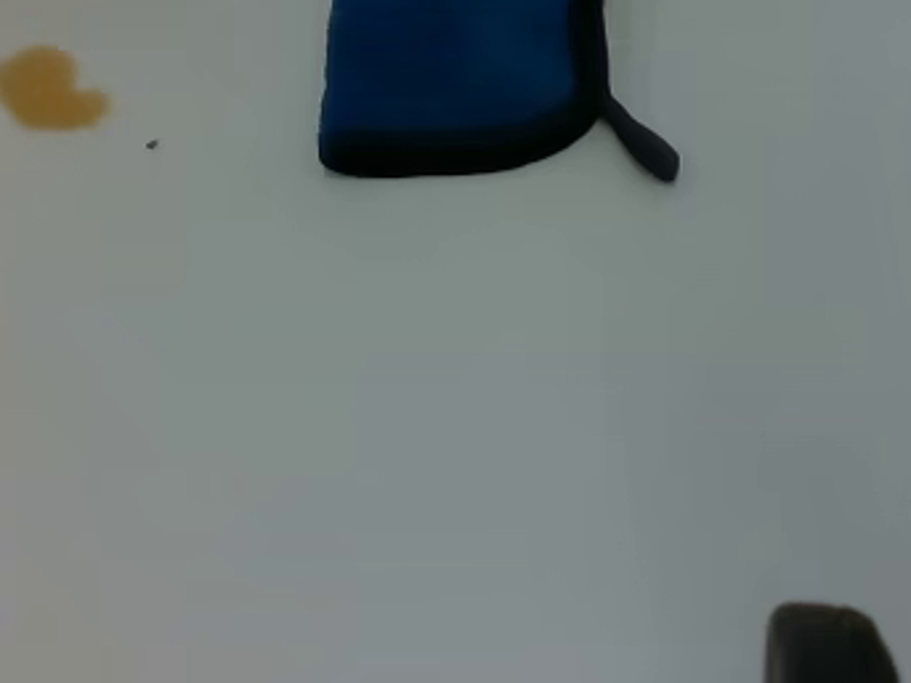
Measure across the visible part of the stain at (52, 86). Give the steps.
Real size ≈ 3.1 cm
Opposite edges: (17, 121), (75, 66)
Size in pixels = √((75 − 17)² + (121 − 66)²) = 80 px
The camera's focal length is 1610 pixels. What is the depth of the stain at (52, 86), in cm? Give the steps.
Depth = focal length × real size / size in pixels = 1610 × 3.1 / 80 = 62.4 cm
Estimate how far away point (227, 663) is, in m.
0.495
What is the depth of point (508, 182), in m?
0.582
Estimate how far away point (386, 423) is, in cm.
53.4
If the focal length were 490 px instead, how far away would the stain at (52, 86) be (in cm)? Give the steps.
Depth = focal length × real size / size in pixels = 490 × 3.1 / 80 = 19.0 cm
